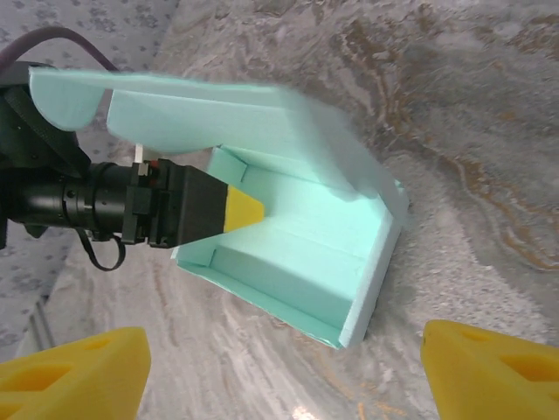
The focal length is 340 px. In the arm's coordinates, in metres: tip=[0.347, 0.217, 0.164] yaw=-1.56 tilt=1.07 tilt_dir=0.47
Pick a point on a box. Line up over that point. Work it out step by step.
Box: pixel (311, 264)
Where the gripper would land: (445, 358)
Offset right in the image ≈ -0.081 m
Offset up in the image ≈ 0.071 m
Image right, in the arm's axes = (cos(yaw), sin(yaw)) = (cos(-1.56), sin(-1.56)) = (0.011, -1.000)
Image up, in the arm's axes = (-sin(yaw), cos(yaw)) = (1.000, 0.011)
Move = offset right * image right + offset up * image up = -0.081 * (0.011, -1.000) + 0.071 * (1.000, 0.011) = (0.070, 0.082) m
Target = tip + move = (0.347, 0.217) + (0.070, 0.082) = (0.417, 0.299) m
Length of the move = sqrt(0.070^2 + 0.082^2) = 0.108 m
Lined up before the move (within 0.02 m)? 0.108 >= 0.02, so no
